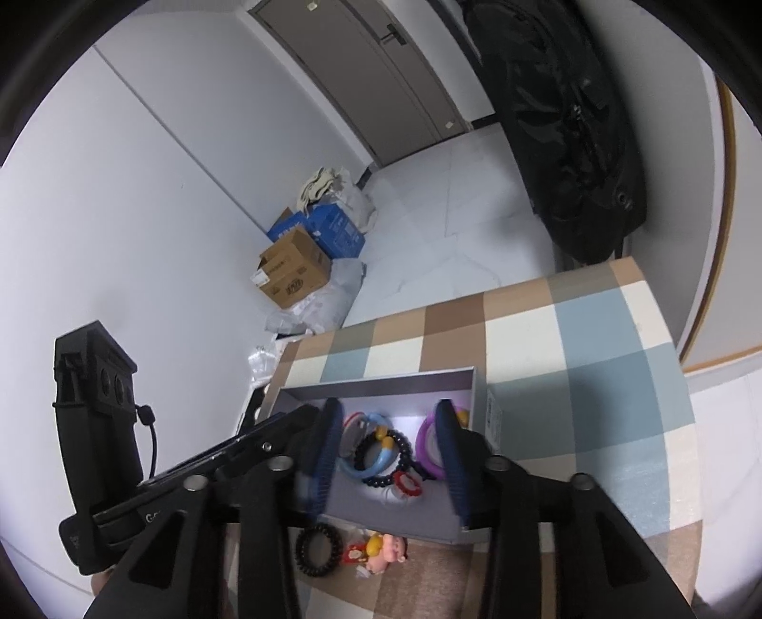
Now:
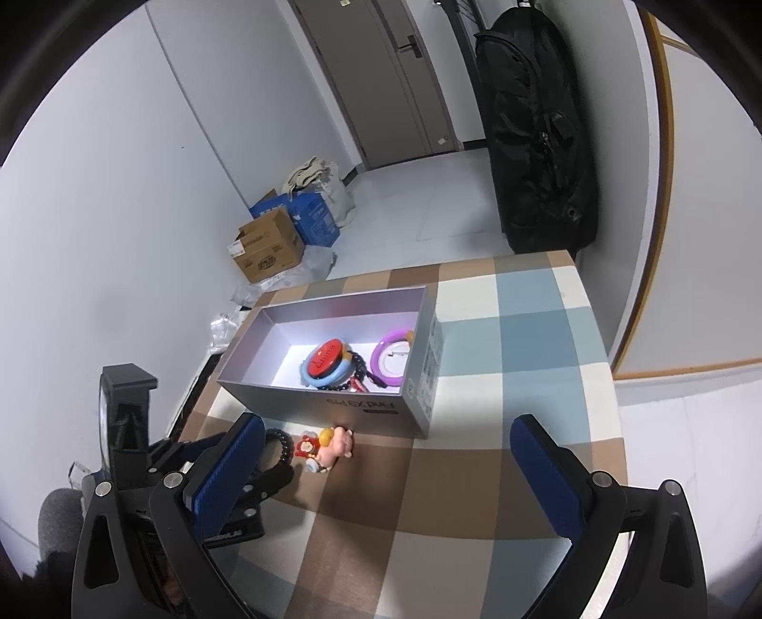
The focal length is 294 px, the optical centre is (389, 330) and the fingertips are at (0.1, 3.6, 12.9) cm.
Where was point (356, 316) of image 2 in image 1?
[393, 395]
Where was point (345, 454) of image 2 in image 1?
[398, 559]
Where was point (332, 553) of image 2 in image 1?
out of view
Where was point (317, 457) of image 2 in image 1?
[367, 566]
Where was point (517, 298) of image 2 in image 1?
[584, 338]
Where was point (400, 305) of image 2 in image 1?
[446, 384]
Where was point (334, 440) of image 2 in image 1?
[384, 549]
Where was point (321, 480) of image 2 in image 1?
[374, 586]
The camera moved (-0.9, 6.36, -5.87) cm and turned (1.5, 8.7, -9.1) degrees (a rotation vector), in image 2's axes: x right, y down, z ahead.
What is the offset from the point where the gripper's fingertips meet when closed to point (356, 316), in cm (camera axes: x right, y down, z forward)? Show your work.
Match in image 1: (393, 395)
Lens distortion: small
With the camera's turn undone = (393, 395) rotated by (-1.5, -8.7, 9.1) degrees = (337, 400)
Shift in y = 400 - 316 = 84 px
Pixels from centre = 400 - 330 = 70 px
Depth = (focal length × move down - pixels from centre × move ahead) / shift = (294 × 6.36 - 70 × (-5.87)) / 84 = (1869.84 - (-410.9)) / 84 = 2280.74 / 84 = 27.2 cm
Right of the camera = (x - centre x) × depth / focal length = (356 - 389) × 27.2 / 294 = -3.1 cm
Down from the camera = (y - centre y) × depth / focal length = (316 - 330) × 27.2 / 294 = -1.3 cm
From the fingertips = (right, down, depth) - fingertips = (-3.1, -1.3, 27.2) - (0.1, 3.6, 12.9) = (-3.2, -4.9, 14.3) cm
Between the fingers? no
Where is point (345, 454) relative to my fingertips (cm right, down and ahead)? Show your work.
Match in image 1: (398, 559)
Lens distortion: too large to triangulate
Estimated depth ≈ 20.7 cm
Right of the camera ≈ -3.3 cm
Down from the camera ≈ 9.4 cm
From the fingertips = (right, down, depth) - fingertips = (-3.3, 9.4, 20.7) - (0.1, 3.6, 12.9) = (-3.4, 5.8, 7.8) cm
Between the fingers? no
